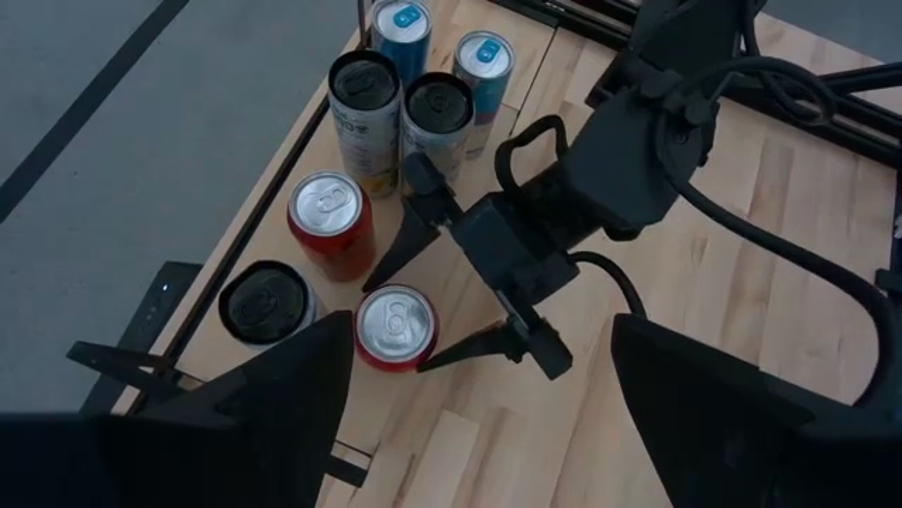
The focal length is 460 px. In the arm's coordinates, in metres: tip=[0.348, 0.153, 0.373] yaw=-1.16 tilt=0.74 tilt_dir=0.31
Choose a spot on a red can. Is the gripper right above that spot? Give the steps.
Red can: at (395, 328)
Where the gripper would land: (430, 420)
Gap right in the image ≈ -0.032 m
Gap up in the image ≈ 0.053 m
Image right, in the arm's axes = (cos(yaw), sin(yaw)) = (cos(-1.16), sin(-1.16)) = (0.399, -0.917)
Image up, in the arm's axes = (-sin(yaw), cos(yaw)) = (0.917, 0.399)
Move = gap right × image right + gap up × image up = -0.032 × (0.399, -0.917) + 0.053 × (0.917, 0.399) = (0.036, 0.050) m
New position = tip + move = (0.348, 0.153) + (0.036, 0.050) = (0.384, 0.203) m
Length of the move = √(0.036² + 0.050²) = 0.062 m
Lined up (within 0.02 m)? 0.062 ≥ 0.02, so no
